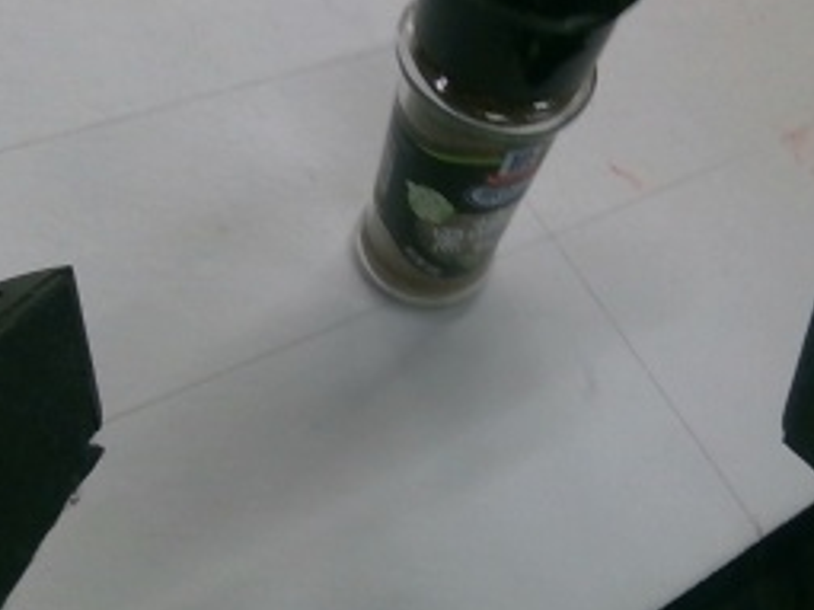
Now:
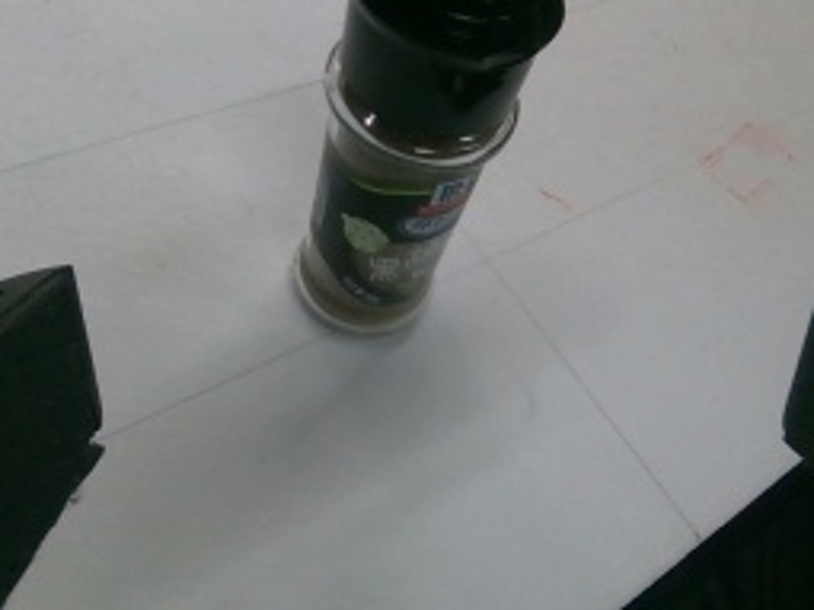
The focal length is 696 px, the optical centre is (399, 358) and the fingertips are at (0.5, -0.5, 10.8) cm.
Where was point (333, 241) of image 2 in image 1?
[397, 210]
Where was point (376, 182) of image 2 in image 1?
[444, 149]
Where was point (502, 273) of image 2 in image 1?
[567, 249]
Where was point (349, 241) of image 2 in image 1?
[413, 210]
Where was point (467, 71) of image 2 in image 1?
[546, 33]
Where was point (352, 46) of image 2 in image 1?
[428, 5]
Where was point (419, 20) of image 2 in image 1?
out of view
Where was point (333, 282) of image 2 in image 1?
[395, 252]
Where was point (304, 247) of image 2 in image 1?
[367, 215]
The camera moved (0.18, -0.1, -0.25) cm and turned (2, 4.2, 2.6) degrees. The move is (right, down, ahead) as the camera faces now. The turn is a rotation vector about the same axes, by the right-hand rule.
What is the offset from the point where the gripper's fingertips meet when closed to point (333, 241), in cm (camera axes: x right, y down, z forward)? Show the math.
Match in image 1: (397, 210)
Lens distortion: small
Corrected for the turn = (397, 210) rotated by (-2, -4.2, -2.6) degrees = (340, 236)
Shift in x = 340 − 333 = 7 px, too small to triangulate
Depth ≈ 17.5 cm
Right of the camera = (x − centre x) × depth / focal length = (333 − 399) × 17.5 / 696 = -1.7 cm
Down from the camera = (y − centre y) × depth / focal length = (241 − 358) × 17.5 / 696 = -2.9 cm
Offset = (right, down, depth) − fingertips = (-1.7, -2.9, 17.5) − (0.5, -0.5, 10.8) = (-2.2, -2.4, 6.7) cm
Between the fingers? no
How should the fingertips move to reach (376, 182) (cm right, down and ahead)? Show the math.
Match in image 1: (444, 149)
Lens distortion: small
Corrected for the turn = (444, 149) rotated by (-2, -4.2, -2.6) degrees = (384, 175)
Shift in x = 384 − 376 = 8 px, too small to triangulate
Depth ≈ 15.0 cm
Right of the camera = (x − centre x) × depth / focal length = (376 − 399) × 15.0 / 696 = -0.5 cm
Down from the camera = (y − centre y) × depth / focal length = (182 − 358) × 15.0 / 696 = -3.8 cm
Offset = (right, down, depth) − fingertips = (-0.5, -3.8, 15.0) − (0.5, -0.5, 10.8) = (-1.0, -3.3, 4.2) cm
Between the fingers? no
